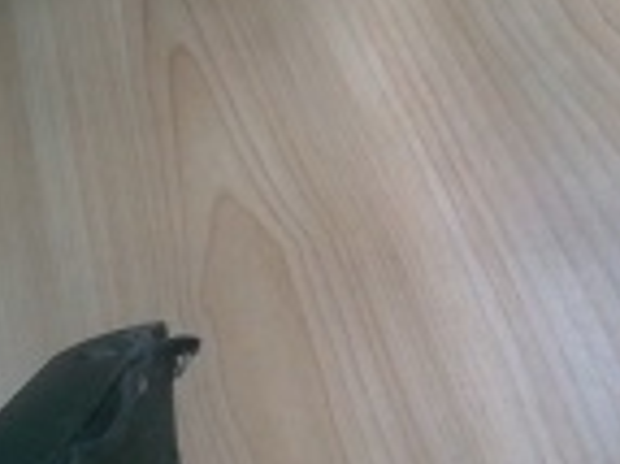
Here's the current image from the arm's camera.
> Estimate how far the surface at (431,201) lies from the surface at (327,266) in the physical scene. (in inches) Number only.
1.2
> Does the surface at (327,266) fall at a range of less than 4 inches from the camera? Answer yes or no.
no
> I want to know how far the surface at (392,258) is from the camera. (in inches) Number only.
9.1
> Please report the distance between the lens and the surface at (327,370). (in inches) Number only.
8.6
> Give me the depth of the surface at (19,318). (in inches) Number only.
9.6
